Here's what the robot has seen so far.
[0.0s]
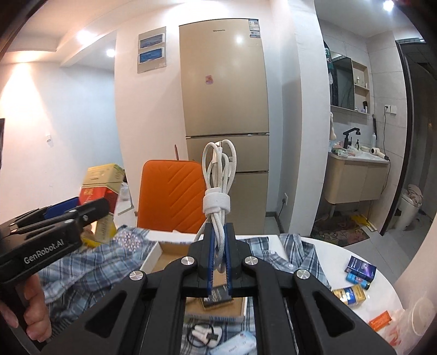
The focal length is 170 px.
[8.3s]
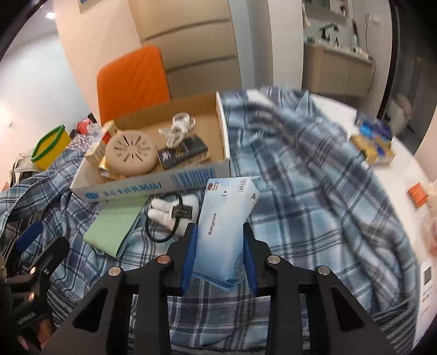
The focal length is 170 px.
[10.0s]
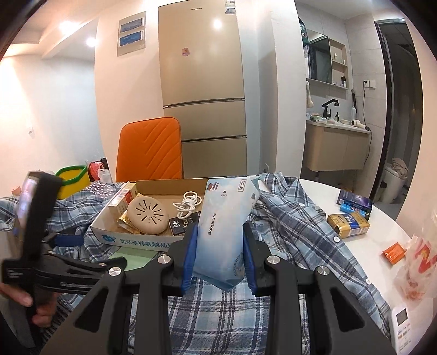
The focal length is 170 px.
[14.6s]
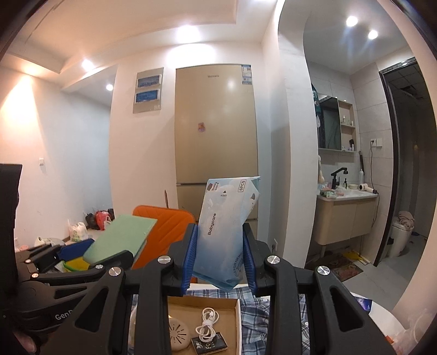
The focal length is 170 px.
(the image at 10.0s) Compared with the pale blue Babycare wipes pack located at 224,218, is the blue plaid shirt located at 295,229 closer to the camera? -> No
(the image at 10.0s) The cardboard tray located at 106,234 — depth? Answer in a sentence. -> The z-distance from the camera to the cardboard tray located at 106,234 is 229 mm.
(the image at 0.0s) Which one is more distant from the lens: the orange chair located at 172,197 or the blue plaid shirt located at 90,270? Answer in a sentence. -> Seen from the camera, of the orange chair located at 172,197 and the blue plaid shirt located at 90,270 the further one is the orange chair.
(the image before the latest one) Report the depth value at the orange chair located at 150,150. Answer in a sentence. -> The distance between the lens and the orange chair located at 150,150 is 659 mm.
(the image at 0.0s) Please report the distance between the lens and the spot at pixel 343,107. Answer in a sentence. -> The z-distance from the camera to the spot at pixel 343,107 is 1217 mm.
